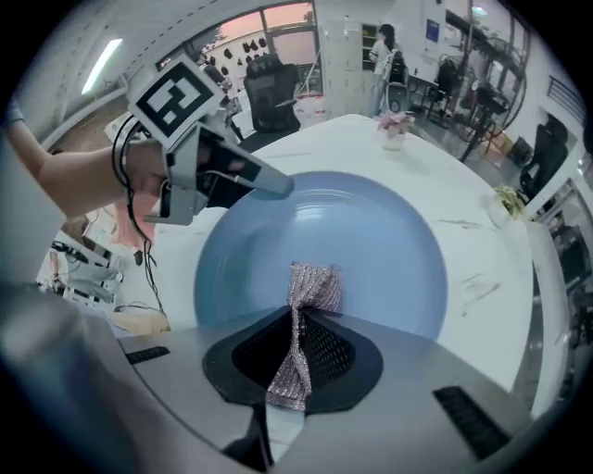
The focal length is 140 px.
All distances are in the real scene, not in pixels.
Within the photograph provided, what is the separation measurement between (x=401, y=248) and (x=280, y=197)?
6.54 inches

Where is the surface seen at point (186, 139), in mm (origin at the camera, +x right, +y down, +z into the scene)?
(-90, -81, 81)

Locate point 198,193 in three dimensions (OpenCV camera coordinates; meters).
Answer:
(-0.108, -0.050, 0.131)

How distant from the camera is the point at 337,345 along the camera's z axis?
0.062 m

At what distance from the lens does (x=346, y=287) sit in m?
0.137

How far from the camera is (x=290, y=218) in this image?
184mm

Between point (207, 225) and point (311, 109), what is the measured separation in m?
3.084

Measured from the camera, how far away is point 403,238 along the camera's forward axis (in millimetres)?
143

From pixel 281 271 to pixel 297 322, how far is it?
0.065 m

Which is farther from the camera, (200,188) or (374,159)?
(374,159)

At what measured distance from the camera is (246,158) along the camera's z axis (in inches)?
4.90

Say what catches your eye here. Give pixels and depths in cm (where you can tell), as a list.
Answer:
- scrubber [312,289]
- plate [372,235]: 15.8 cm

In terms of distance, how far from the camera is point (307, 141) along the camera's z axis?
11.79 inches

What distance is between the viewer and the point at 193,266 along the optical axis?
0.172 meters

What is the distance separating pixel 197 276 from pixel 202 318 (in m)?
0.045

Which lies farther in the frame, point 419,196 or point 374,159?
point 374,159

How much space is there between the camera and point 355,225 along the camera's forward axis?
167 millimetres

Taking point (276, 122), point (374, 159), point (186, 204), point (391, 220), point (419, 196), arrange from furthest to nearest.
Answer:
point (276, 122)
point (374, 159)
point (419, 196)
point (391, 220)
point (186, 204)
